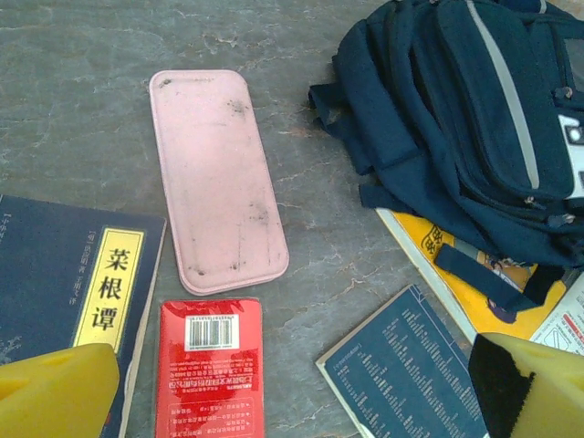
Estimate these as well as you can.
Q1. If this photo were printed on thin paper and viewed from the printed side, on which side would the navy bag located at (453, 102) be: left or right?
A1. Right

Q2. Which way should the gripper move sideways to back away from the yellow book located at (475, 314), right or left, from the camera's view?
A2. Left

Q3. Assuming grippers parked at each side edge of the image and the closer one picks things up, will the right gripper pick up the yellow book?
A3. Yes

